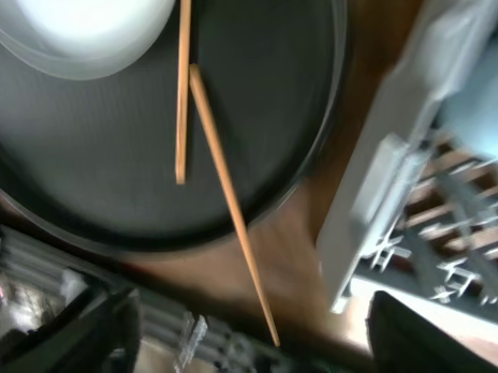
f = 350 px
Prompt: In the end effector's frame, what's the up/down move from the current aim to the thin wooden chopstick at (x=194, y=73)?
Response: Offset is 0.031 m up.

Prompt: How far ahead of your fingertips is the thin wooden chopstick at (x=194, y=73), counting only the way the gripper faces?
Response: I'd say 0.226 m.

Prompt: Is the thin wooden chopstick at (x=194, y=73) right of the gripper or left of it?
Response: Pretty sure it's left.

